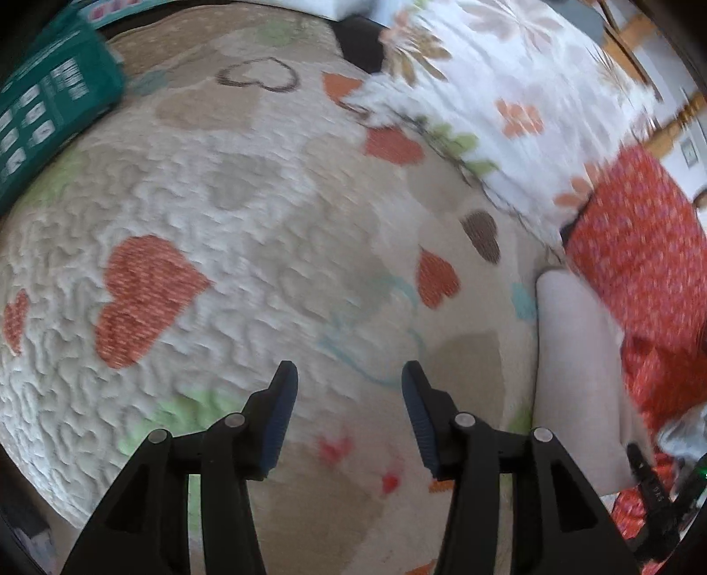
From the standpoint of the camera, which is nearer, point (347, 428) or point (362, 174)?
point (347, 428)

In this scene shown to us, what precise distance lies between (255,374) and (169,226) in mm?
125

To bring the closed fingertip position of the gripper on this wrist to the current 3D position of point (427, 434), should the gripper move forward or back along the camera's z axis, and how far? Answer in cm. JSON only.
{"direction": "back", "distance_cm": 5.5}

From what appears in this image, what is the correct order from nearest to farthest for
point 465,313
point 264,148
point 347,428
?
point 347,428 < point 264,148 < point 465,313

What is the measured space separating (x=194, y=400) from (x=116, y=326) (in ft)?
0.238

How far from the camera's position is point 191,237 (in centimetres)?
16.9

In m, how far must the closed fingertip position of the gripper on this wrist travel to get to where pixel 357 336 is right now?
0.072

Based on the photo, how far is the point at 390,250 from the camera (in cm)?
24.6

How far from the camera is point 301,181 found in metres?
0.226

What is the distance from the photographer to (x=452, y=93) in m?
0.279

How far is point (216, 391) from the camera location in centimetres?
14.3

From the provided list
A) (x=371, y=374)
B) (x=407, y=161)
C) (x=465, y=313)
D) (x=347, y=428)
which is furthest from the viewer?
(x=407, y=161)

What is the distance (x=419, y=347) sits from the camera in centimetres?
22.2

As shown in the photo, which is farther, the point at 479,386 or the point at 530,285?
the point at 530,285

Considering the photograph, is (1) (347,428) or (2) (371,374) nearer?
(1) (347,428)

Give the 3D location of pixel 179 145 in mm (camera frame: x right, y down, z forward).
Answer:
(-154, -136, 182)

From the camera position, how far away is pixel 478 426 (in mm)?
69

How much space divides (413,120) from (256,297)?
321mm

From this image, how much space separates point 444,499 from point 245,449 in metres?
0.197

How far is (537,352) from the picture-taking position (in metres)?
0.279

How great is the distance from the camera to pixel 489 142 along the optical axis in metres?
0.298

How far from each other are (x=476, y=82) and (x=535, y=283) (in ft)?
0.979

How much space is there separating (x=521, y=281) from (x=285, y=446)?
33.6cm

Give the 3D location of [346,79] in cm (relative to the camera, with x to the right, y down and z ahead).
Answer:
(-0.6, -33.1, 32.0)

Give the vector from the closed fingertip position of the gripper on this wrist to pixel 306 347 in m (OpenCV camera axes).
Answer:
(-0.029, 0.000, 0.051)

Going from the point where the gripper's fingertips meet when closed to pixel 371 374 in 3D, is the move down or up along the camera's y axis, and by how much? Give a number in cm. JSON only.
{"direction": "down", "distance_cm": 2.2}

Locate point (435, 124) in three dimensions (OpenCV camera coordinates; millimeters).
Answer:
(119, -239, 309)
